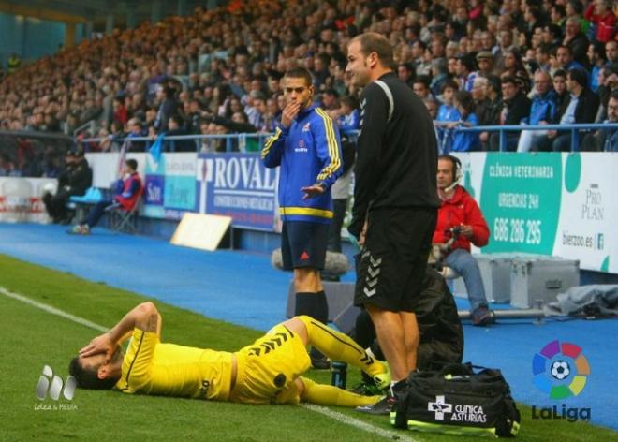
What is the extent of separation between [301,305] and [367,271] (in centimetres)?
211

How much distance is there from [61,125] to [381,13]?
16388mm

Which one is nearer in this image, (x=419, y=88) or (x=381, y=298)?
(x=381, y=298)

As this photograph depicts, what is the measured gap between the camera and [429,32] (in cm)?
2177

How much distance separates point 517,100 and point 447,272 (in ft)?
13.5

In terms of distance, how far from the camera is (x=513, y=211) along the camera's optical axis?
50.8 feet

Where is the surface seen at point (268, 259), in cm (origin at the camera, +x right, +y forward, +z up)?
(-64, 2097, -61)

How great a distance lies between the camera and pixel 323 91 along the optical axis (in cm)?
2016

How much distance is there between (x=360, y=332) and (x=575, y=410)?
1.52m

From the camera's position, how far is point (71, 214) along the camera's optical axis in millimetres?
31328

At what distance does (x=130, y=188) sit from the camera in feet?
89.4

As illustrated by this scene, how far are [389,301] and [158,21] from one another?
37924mm

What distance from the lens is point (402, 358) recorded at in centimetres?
753

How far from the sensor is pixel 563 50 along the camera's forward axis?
16.8 metres

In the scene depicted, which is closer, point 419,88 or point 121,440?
point 121,440

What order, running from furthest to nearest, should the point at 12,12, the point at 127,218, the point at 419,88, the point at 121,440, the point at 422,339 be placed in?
the point at 12,12 → the point at 127,218 → the point at 419,88 → the point at 422,339 → the point at 121,440

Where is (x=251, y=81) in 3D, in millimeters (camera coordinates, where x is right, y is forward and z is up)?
(-1119, 26047, 2702)

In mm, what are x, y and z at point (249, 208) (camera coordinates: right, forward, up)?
(-991, 22344, 211)

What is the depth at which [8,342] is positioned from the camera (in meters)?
10.1

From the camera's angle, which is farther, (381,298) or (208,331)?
(208,331)

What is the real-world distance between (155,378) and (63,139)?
2539cm

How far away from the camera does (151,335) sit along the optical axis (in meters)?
7.49

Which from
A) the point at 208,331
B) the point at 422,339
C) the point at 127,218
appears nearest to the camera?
the point at 422,339
